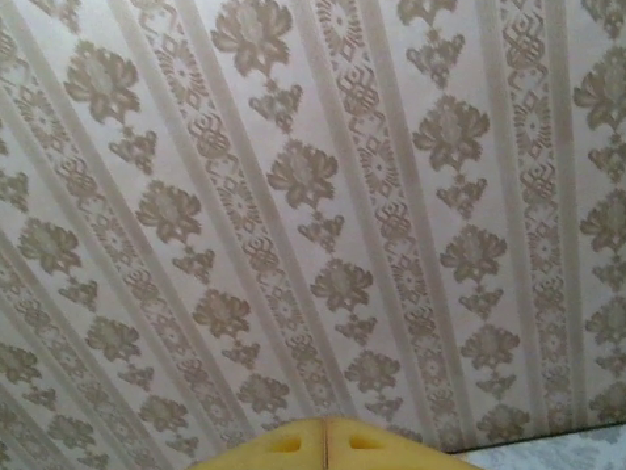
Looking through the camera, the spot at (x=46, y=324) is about 596 millimeters away.
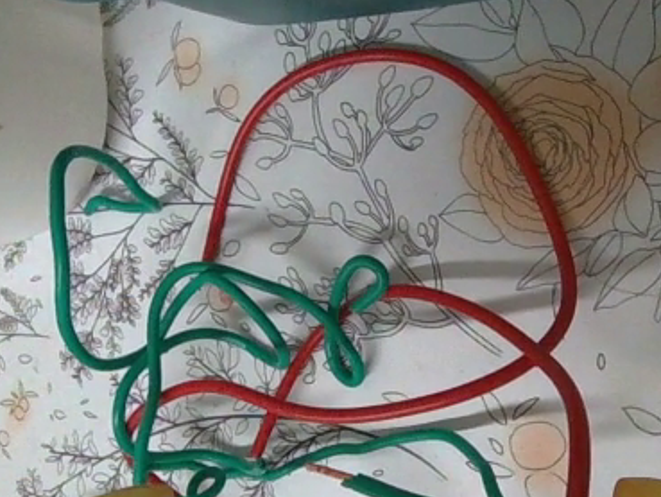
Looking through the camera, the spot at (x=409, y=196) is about 167 millimeters away.
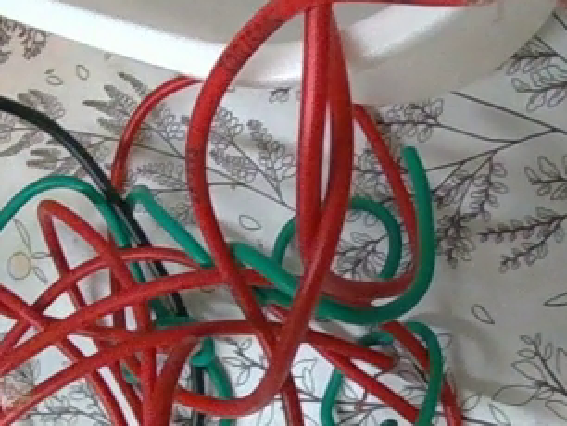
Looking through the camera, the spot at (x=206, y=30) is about 187 millimeters away.
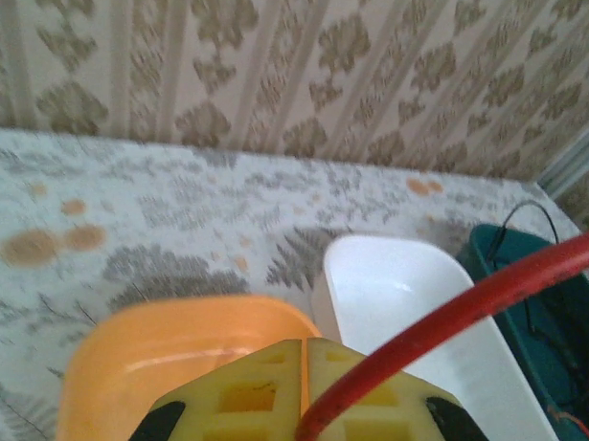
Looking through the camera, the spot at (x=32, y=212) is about 333 millimeters away.
